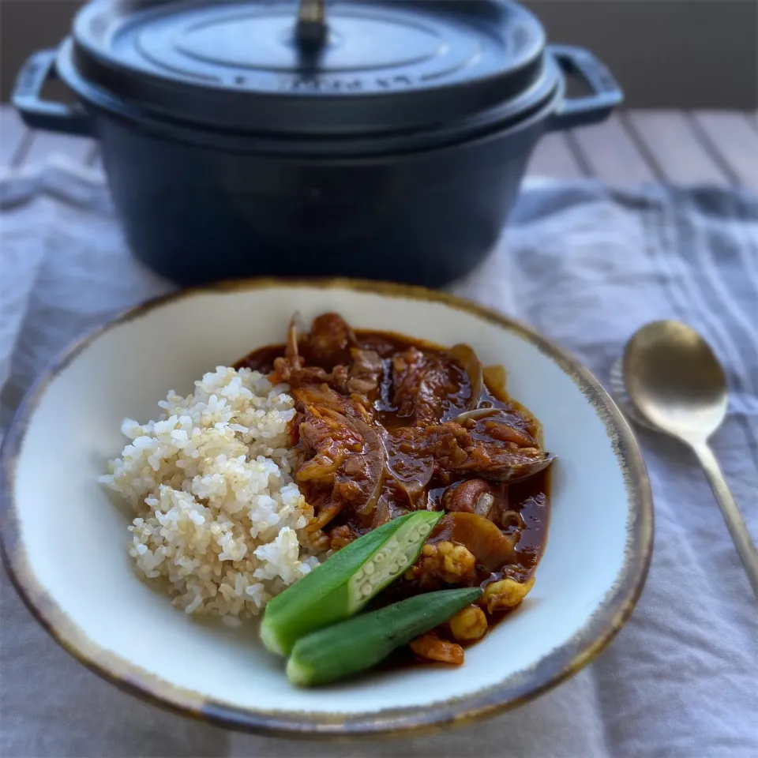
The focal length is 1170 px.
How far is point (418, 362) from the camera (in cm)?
48.5
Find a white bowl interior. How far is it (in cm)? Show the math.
Location: (236, 655)
Endpoints: (18, 480), (624, 523)
Apparent size = sqrt((624 - 18)^2 + (523 - 480)^2) = 608 px
True size: about 21.6 cm
Depth = focal length * true size / apparent size = 1170 * 21.6 / 608 = 41.6 cm
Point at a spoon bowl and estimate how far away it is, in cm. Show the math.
Location: (676, 380)
Endpoints: (643, 327), (709, 436)
Apparent size = sqrt((709 - 643)^2 + (436 - 327)^2) = 127 px
True size: about 5.7 cm
Depth = focal length * true size / apparent size = 1170 * 5.7 / 127 = 52.5 cm
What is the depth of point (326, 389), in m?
0.467
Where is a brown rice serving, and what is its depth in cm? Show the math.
Location: (217, 494)
Endpoints: (210, 373), (227, 622)
Apparent size = sqrt((227 - 210)^2 + (622 - 373)^2) = 250 px
True size: about 8.9 cm
Depth = focal length * true size / apparent size = 1170 * 8.9 / 250 = 41.7 cm
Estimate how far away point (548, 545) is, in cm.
42.1
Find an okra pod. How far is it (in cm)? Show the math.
Location: (372, 636)
Endpoints: (287, 674), (479, 589)
Apparent size = sqrt((479 - 287)^2 + (674 - 589)^2) = 210 px
True size: about 6.8 cm
Depth = focal length * true size / apparent size = 1170 * 6.8 / 210 = 37.9 cm
